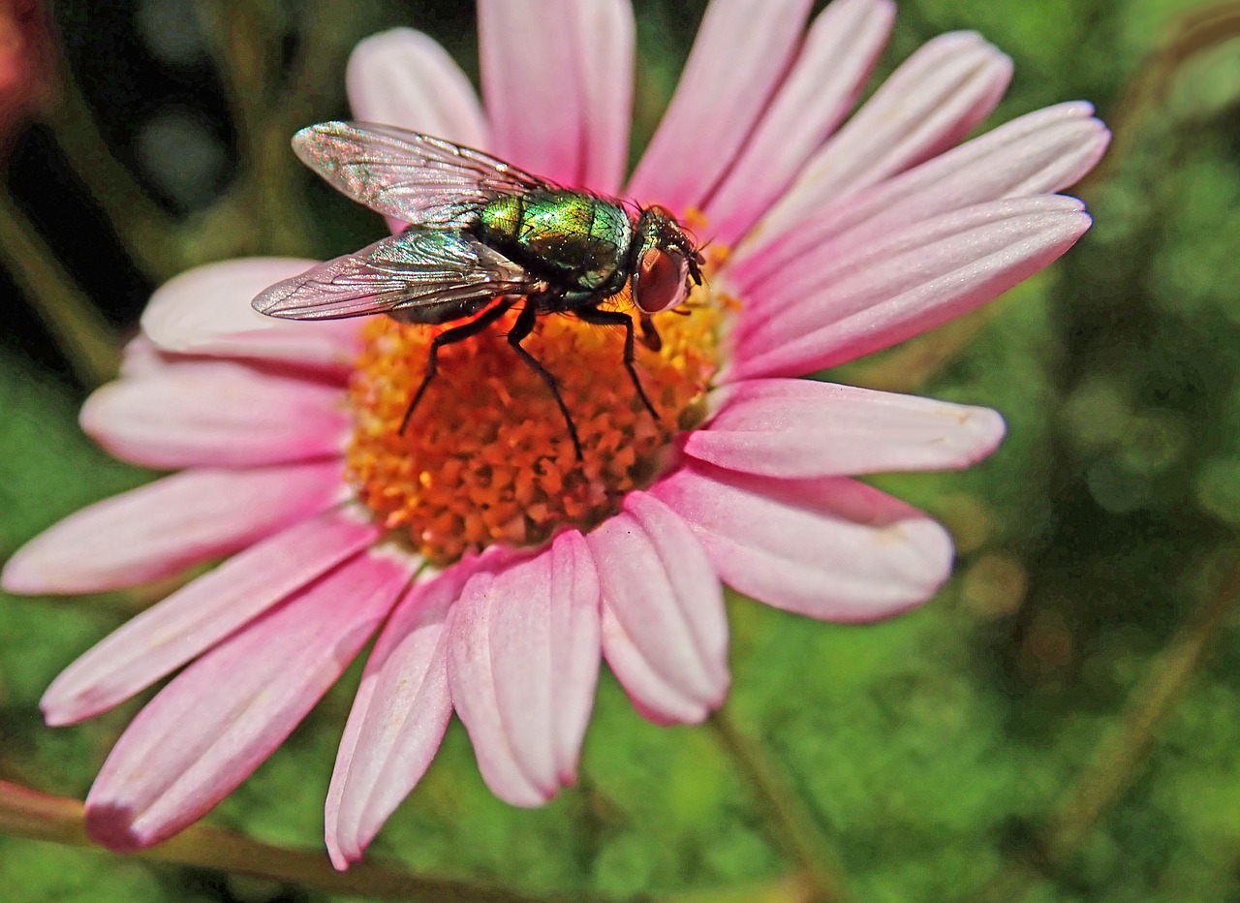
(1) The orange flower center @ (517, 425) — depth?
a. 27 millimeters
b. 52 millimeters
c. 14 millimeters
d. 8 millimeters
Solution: b
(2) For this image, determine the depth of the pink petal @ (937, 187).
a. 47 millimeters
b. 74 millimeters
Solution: a
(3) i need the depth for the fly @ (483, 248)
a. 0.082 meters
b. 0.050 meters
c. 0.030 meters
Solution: b
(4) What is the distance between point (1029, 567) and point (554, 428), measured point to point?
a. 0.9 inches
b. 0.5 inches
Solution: a
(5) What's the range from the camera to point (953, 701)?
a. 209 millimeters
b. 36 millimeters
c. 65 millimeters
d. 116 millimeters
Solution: c
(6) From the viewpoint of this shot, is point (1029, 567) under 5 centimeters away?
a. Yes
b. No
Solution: b
